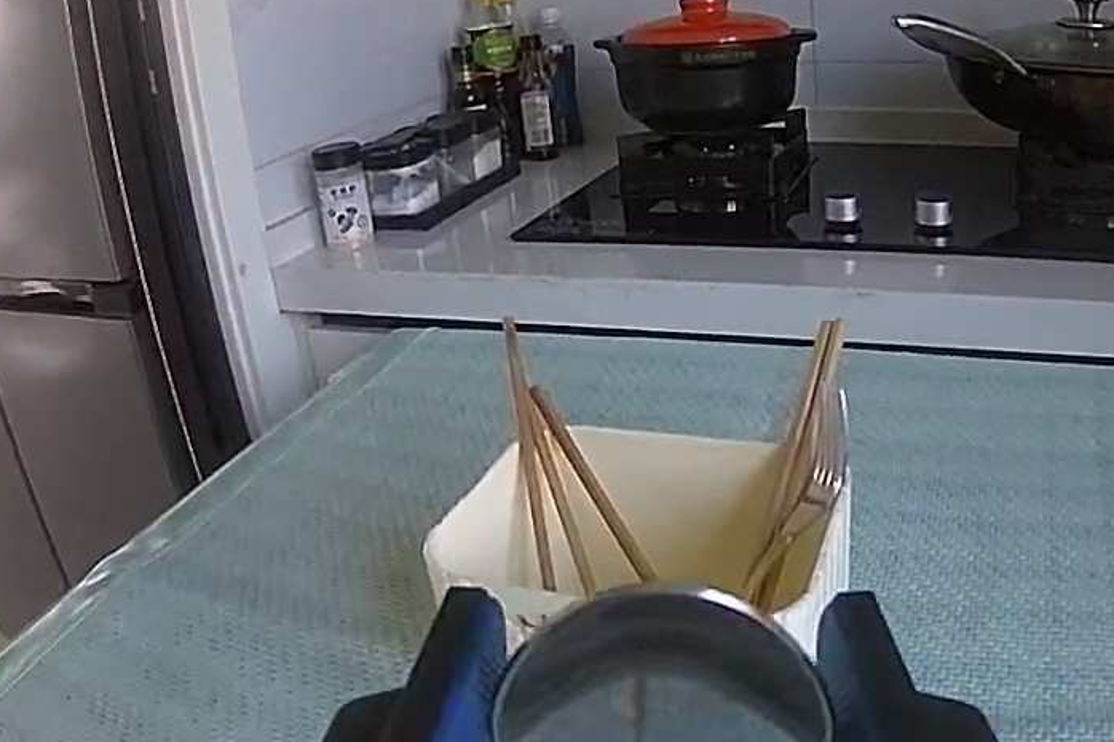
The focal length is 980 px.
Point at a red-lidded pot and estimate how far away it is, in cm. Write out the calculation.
Pixel: (706, 63)
Edge pixels: (615, 69), (798, 58)
Size in the image = √((798 - 615)² + (69 - 58)²) = 183 px
True size ≈ 20.2 cm
Distance from the camera = focal length · true size / size in the image = 980 · 20.2 / 183 = 108.2 cm
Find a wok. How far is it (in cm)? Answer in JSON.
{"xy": [1086, 80], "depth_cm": 82.0}
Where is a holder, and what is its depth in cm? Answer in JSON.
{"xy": [481, 543], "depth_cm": 42.0}
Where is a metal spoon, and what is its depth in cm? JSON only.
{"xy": [663, 715], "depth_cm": 11.2}
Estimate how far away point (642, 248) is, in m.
0.931
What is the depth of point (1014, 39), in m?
0.908
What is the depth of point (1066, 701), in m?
0.431
